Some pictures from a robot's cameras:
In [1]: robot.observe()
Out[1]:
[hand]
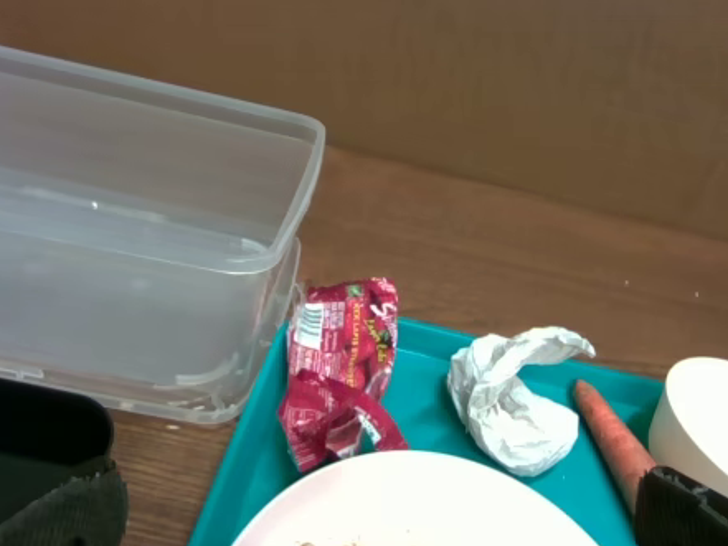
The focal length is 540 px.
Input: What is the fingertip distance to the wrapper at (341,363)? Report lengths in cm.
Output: ~20.9 cm
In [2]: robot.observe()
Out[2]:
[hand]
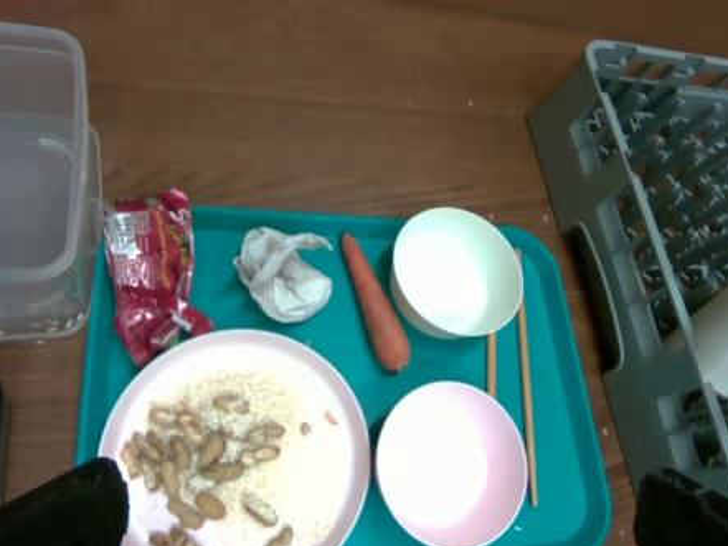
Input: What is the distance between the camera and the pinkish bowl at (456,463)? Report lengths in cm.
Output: ~43.0 cm
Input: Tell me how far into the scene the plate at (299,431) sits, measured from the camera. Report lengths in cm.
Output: ~40.8 cm
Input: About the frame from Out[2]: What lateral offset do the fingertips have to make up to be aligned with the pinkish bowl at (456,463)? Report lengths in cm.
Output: right: 5.9 cm
